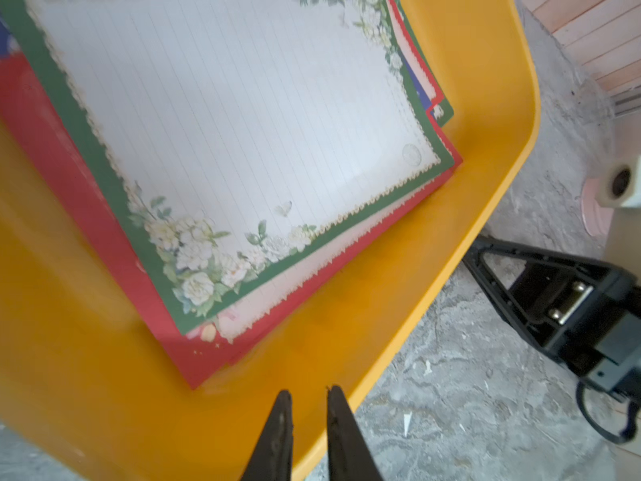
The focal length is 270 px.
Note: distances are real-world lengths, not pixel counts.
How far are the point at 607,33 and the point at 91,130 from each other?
0.68m

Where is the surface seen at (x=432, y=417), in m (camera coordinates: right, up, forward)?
(0.105, -0.156, 0.253)

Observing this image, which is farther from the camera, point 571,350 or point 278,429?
point 571,350

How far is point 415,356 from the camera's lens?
24.5cm

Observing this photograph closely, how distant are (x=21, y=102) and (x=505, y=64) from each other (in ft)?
0.99

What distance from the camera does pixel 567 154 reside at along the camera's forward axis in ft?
1.40

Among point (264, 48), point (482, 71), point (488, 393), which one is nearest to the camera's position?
point (264, 48)

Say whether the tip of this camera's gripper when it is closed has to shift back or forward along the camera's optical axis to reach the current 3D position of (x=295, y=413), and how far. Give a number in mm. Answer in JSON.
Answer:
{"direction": "forward", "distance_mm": 28}

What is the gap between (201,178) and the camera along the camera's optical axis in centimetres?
14.1

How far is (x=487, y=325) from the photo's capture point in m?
0.30

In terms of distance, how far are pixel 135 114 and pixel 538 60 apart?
50.2 centimetres

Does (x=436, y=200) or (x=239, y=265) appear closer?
(x=239, y=265)

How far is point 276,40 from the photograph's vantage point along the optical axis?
0.542 ft

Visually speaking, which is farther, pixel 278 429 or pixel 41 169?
pixel 41 169

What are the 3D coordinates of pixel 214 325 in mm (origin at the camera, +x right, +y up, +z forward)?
(-58, -43, 143)

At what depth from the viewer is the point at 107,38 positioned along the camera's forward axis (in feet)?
0.40

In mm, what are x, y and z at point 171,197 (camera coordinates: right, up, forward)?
(-76, 20, 134)

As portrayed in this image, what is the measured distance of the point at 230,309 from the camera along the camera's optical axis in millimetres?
147

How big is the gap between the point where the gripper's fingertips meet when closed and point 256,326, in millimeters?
69

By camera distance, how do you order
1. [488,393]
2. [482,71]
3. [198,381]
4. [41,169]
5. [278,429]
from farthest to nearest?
1. [488,393]
2. [482,71]
3. [198,381]
4. [41,169]
5. [278,429]

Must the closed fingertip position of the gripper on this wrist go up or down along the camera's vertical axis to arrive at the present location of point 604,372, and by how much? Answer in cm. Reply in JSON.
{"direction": "down", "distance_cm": 2.0}

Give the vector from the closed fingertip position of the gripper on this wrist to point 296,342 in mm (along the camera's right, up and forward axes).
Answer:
(-11, -3, 61)

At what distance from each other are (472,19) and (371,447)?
0.33 meters

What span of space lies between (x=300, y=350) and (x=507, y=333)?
29.0cm

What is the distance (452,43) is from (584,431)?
54.5cm

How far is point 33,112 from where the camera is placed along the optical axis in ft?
0.35

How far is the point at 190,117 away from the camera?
0.456ft
